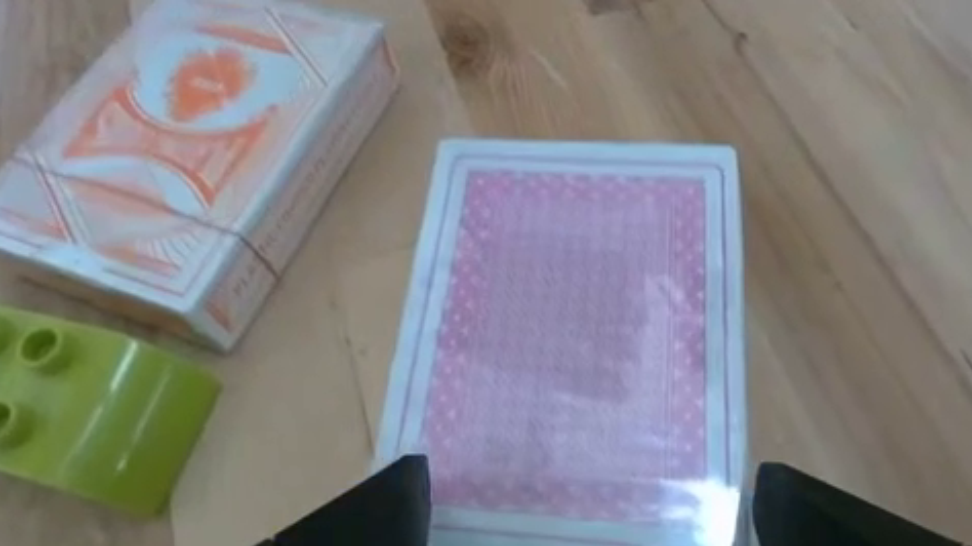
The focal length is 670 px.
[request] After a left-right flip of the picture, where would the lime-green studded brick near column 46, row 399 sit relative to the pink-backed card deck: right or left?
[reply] right
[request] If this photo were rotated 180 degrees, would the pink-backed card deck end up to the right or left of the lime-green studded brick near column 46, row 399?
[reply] left
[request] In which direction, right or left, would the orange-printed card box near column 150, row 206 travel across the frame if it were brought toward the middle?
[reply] right
